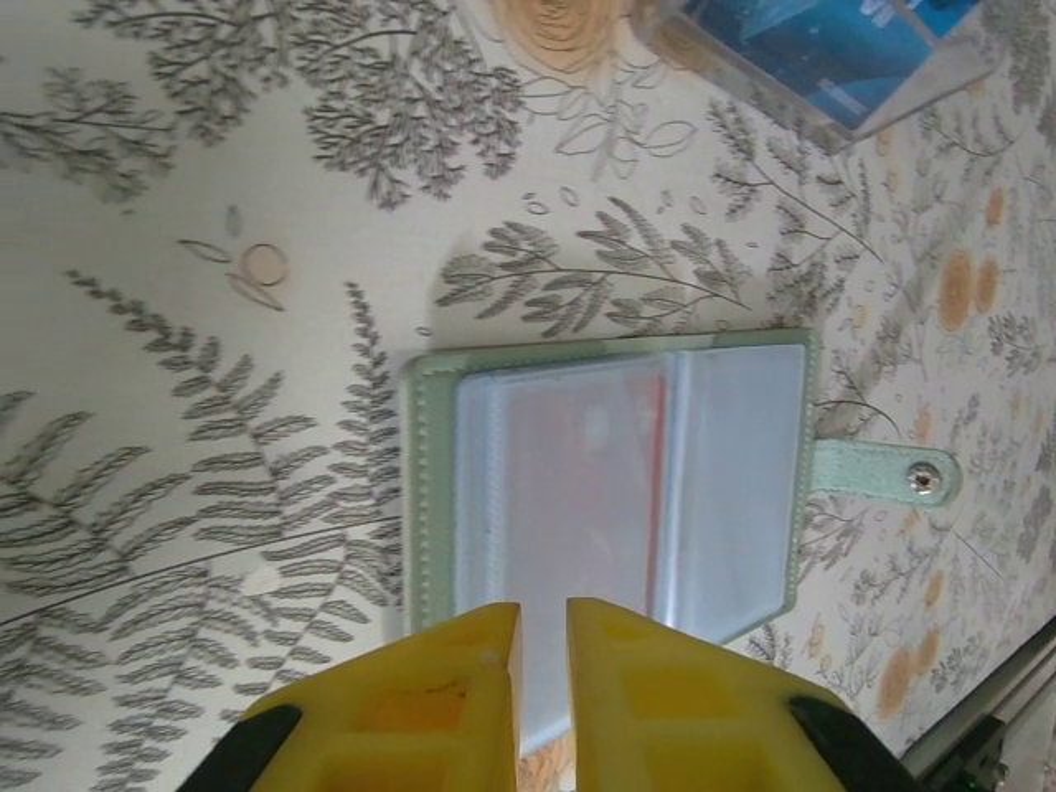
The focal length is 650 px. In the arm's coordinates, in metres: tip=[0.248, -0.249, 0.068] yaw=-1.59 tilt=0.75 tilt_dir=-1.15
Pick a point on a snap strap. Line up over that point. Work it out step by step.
Snap strap: pixel (883, 476)
Where the gripper would land: (381, 534)
Offset right in the picture ~ 0.183 m
Offset up in the picture ~ -0.017 m, ignoring height (the point only appears above the landing spot because of the viewpoint)
Picture right, in the arm's axes = (cos(yaw), sin(yaw)) = (cos(-1.59), sin(-1.59)) = (-0.019, -1.000)
Picture up, in the arm's axes = (-sin(yaw), cos(yaw)) = (1.000, -0.019)
Move = offset right * picture right + offset up * picture up = 0.183 * (-0.019, -1.000) + (-0.017) * (1.000, -0.019) = (-0.020, -0.183) m
Goal = tip + move = (0.248, -0.249) + (-0.020, -0.183) = (0.228, -0.432) m
Length of the move = sqrt((-0.020)**2 + (-0.183)**2) = 0.184 m
Lined up before the move (within 0.02 m)? 0.184 >= 0.02, so no
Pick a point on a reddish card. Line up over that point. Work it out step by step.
Reddish card: pixel (578, 471)
Where the gripper would land: (381, 534)
Offset right in the picture ~ 0.045 m
Offset up in the picture ~ 0.008 m
Picture right, in the arm's axes = (cos(yaw), sin(yaw)) = (cos(-1.59), sin(-1.59)) = (-0.019, -1.000)
Picture up, in the arm's axes = (-sin(yaw), cos(yaw)) = (1.000, -0.019)
Move = offset right * picture right + offset up * picture up = 0.045 * (-0.019, -1.000) + 0.008 * (1.000, -0.019) = (0.007, -0.045) m
Goal = tip + move = (0.248, -0.249) + (0.007, -0.045) = (0.255, -0.294) m
Length of the move = sqrt(0.007**2 + (-0.045)**2) = 0.046 m
Lined up before the move (within 0.02 m)? 0.046 >= 0.02, so no
